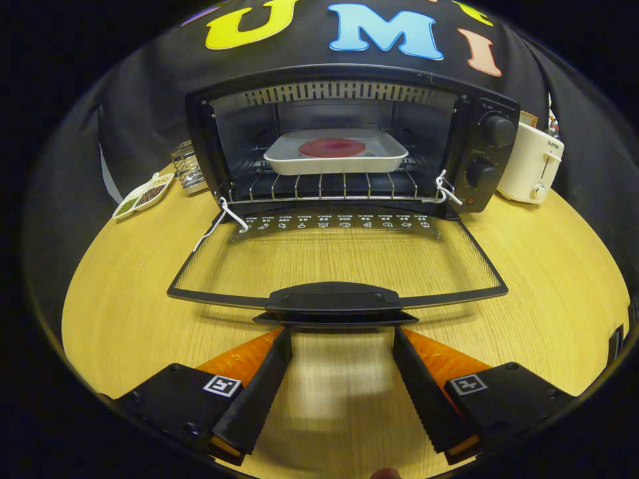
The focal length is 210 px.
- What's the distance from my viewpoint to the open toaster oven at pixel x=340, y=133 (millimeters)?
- Looks like 265 mm.
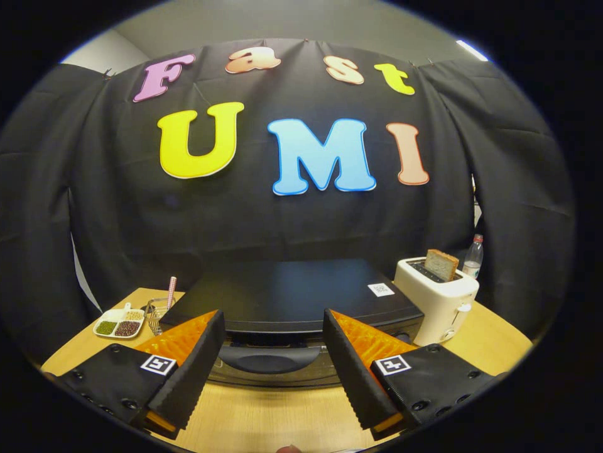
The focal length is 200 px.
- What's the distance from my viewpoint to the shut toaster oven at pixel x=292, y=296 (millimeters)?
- Looks like 266 mm.
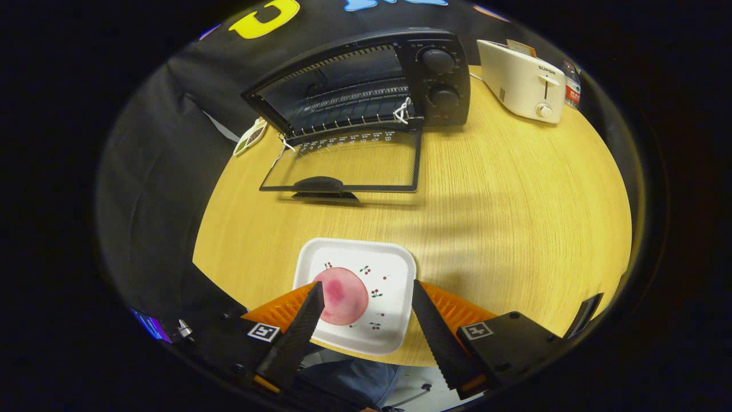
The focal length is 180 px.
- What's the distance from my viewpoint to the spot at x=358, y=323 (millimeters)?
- Looks like 171 mm.
